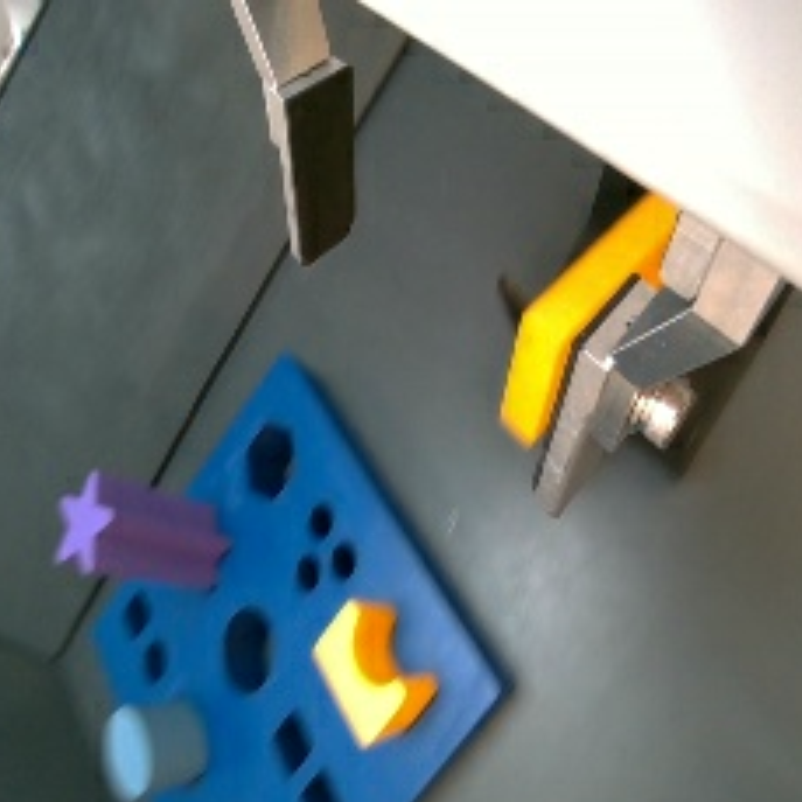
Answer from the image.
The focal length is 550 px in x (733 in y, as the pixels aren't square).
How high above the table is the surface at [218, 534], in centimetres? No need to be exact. 6 cm
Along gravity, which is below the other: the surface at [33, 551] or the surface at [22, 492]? the surface at [33, 551]
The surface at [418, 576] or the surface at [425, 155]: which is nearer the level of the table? the surface at [425, 155]
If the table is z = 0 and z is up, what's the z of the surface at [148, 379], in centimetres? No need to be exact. 4 cm
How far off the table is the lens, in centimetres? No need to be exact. 36 cm
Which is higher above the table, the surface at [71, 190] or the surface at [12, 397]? the surface at [71, 190]
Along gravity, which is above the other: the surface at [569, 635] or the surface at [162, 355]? the surface at [162, 355]
